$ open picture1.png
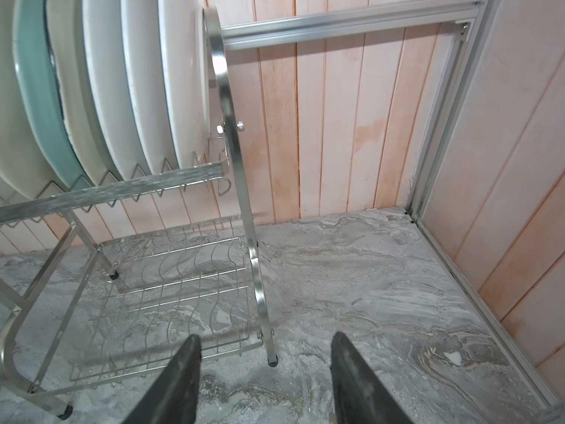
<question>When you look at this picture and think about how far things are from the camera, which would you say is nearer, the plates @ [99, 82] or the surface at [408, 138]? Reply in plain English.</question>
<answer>Looks like the plates @ [99, 82].</answer>
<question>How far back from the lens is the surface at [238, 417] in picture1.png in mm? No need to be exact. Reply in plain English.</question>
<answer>About 344 millimeters.</answer>
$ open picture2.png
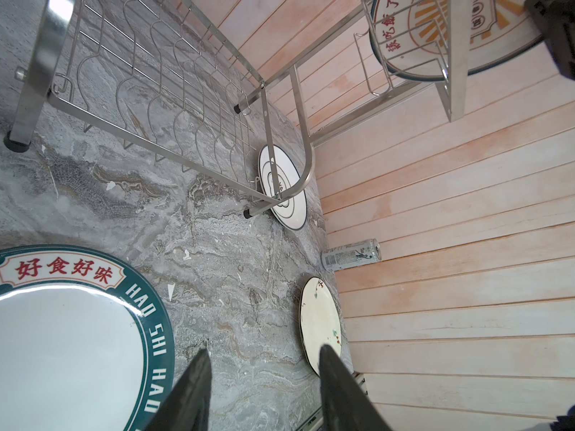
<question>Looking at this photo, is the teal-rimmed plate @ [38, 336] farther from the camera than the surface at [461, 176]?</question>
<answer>nope</answer>
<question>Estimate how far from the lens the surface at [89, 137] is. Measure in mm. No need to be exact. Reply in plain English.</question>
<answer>Its depth is about 251 millimeters.</answer>
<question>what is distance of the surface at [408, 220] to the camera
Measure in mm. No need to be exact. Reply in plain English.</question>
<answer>739 millimeters.</answer>
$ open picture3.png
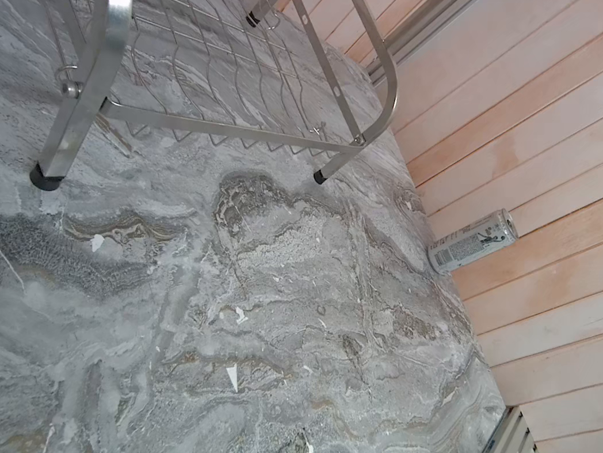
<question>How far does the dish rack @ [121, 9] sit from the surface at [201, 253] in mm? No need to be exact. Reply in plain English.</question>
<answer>That's roughly 179 millimeters.</answer>
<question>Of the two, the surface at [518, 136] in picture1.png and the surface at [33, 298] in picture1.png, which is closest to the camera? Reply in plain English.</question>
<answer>The surface at [33, 298] in picture1.png is closer.</answer>
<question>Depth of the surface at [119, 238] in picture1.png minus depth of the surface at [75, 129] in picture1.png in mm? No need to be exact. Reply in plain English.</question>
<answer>The gap is 456 millimeters.</answer>
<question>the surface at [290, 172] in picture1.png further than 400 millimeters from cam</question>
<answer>yep</answer>
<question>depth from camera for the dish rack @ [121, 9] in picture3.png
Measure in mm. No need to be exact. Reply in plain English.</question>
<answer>About 201 millimeters.</answer>
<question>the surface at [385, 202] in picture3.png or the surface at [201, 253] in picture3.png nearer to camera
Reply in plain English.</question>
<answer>That would be the surface at [201, 253] in picture3.png.</answer>
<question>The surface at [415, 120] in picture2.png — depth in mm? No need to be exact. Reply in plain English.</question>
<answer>779 millimeters from the camera.</answer>
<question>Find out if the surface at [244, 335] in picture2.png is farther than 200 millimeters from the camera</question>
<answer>yep</answer>
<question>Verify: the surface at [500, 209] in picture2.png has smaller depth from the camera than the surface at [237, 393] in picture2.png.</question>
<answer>nope</answer>
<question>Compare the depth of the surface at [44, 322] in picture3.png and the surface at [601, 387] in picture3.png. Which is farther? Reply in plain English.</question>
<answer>My answer is the surface at [601, 387] in picture3.png.</answer>
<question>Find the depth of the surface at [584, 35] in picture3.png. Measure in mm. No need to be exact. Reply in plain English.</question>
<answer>651 millimeters or so.</answer>
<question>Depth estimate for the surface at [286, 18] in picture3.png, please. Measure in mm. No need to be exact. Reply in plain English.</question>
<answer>Close to 668 millimeters.</answer>
